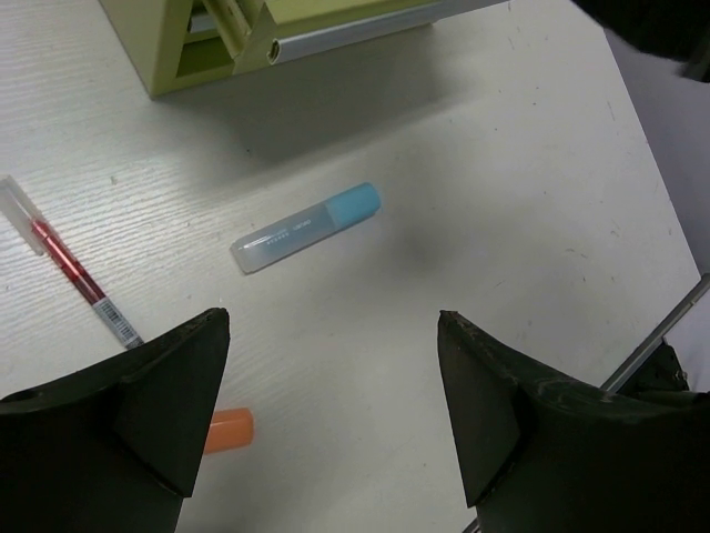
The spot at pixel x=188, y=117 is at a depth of 0.29m.
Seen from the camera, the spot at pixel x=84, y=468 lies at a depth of 0.07m.
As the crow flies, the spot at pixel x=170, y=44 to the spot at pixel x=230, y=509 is 0.28m.
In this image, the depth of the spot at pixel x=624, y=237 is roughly 0.51m.
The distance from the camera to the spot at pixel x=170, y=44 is 0.23m.
